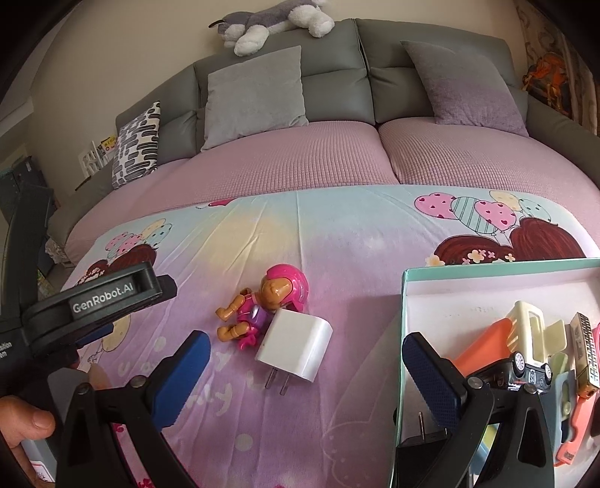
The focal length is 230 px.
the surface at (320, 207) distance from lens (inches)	11.3
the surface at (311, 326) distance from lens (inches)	5.9
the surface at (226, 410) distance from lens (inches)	5.5
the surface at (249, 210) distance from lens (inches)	12.6
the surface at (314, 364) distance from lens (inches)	5.5
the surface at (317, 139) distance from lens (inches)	20.8
